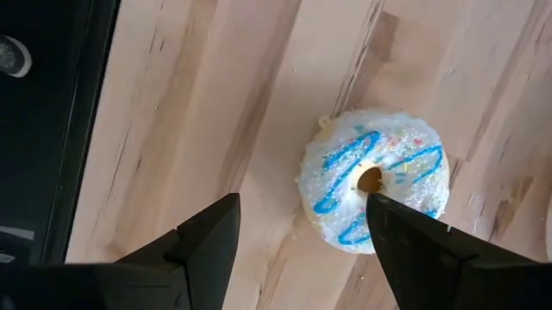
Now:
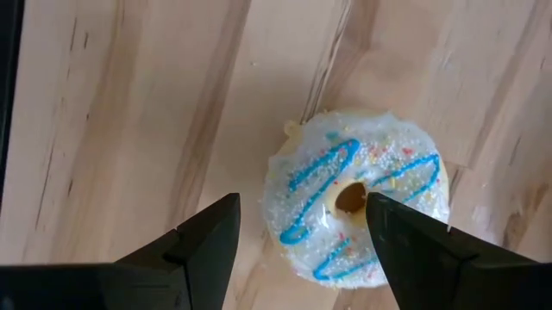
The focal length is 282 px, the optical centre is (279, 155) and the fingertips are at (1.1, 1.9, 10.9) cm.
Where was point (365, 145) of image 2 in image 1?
[384, 136]
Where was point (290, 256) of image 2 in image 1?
[321, 223]
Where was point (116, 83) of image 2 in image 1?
[182, 80]
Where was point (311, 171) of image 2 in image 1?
[342, 155]
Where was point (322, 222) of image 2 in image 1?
[347, 196]
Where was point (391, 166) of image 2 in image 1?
[404, 153]
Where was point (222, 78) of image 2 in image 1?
[268, 82]
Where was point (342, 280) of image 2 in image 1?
[362, 245]
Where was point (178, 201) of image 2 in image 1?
[225, 179]
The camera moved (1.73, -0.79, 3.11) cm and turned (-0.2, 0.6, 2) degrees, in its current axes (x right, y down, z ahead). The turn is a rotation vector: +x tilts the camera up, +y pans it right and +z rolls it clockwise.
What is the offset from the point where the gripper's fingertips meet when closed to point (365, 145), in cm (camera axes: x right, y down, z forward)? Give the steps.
Match in image 1: (384, 136)
Lens distortion: small
Without the rotation = (384, 136) rotated by (0.2, -0.6, -2) degrees = (380, 131)
Parallax in x = 380 - 365 = 15 px
Pixels from centre = 380 - 279 = 101 px
Depth = (focal length * move right - pixels from centre * move ahead) / parallax = (282 * 1.73 - 101 * 3.11) / 15 = (487.86 - 314.11) / 15 = 173.75 / 15 = 11.6 cm
Right of the camera = (x - centre x) * depth / focal length = (365 - 279) * 11.6 / 282 = 3.5 cm
Down from the camera = (y - centre y) * depth / focal length = (145 - 155) * 11.6 / 282 = -0.4 cm
Offset = (right, down, depth) - fingertips = (3.5, -0.4, 11.6) - (1.1, 1.9, 10.9) = (2.4, -2.3, 0.7) cm
Between the fingers? no
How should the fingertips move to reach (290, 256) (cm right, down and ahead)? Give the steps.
Match in image 1: (321, 223)
Lens distortion: small
Without the rotation = (321, 223) rotated by (0.2, -0.6, -2) degrees = (320, 220)
Parallax in y = 220 - 256 = -36 px
Pixels from centre = 220 - 155 = 65 px
Depth = (focal length * move down - pixels from centre * move ahead) / parallax = (282 * (-0.79) - 65 * 3.11) / (-36) = (-222.78 - 202.15) / (-36) = -424.93 / (-36) = 11.8 cm
Right of the camera = (x - centre x) * depth / focal length = (290 - 279) * 11.8 / 282 = 0.5 cm
Down from the camera = (y - centre y) * depth / focal length = (256 - 155) * 11.8 / 282 = 4.2 cm
Offset = (right, down, depth) - fingertips = (0.5, 4.2, 11.8) - (1.1, 1.9, 10.9) = (-0.6, 2.3, 0.9) cm
Between the fingers? no
